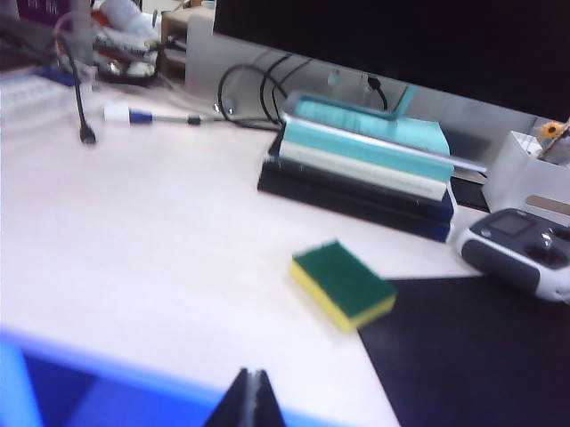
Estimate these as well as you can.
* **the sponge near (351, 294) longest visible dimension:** 4.0 in
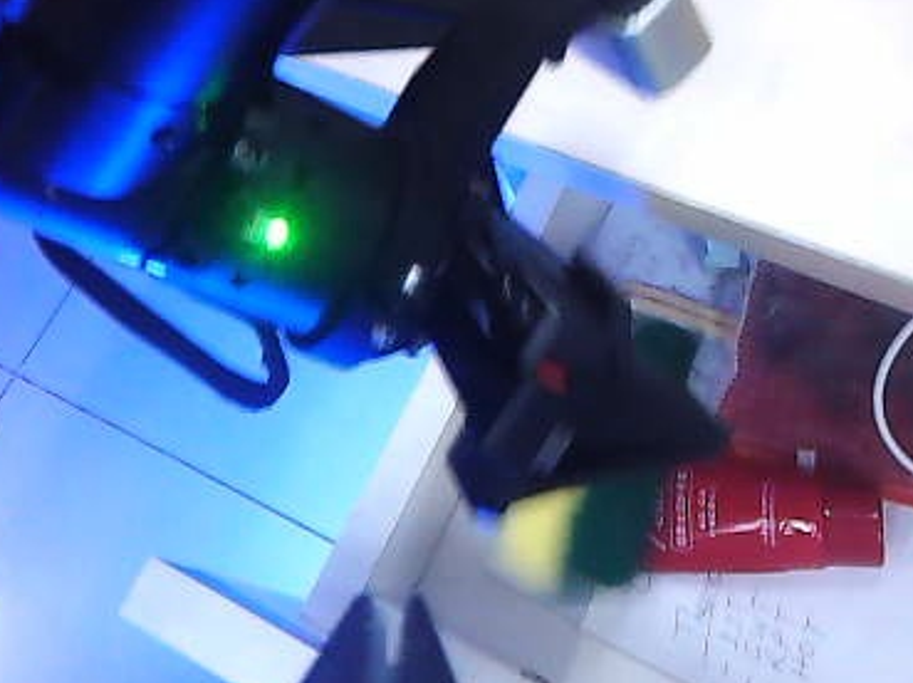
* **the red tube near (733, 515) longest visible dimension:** 3.3 in
